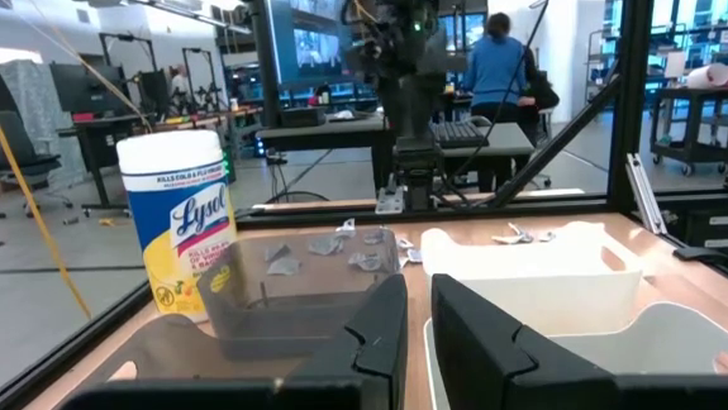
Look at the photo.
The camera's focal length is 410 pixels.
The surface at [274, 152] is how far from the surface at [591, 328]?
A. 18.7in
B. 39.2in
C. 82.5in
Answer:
B. 39.2in
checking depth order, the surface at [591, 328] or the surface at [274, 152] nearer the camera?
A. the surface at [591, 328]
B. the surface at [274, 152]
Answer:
A. the surface at [591, 328]
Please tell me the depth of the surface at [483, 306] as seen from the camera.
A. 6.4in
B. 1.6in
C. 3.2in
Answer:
C. 3.2in
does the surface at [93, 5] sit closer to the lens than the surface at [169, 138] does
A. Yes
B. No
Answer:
B. No
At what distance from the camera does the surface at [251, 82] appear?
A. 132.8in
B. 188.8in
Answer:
B. 188.8in
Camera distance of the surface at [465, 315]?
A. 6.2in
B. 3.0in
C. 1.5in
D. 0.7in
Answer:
B. 3.0in
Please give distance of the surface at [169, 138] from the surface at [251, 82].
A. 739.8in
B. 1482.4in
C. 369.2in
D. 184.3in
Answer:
D. 184.3in
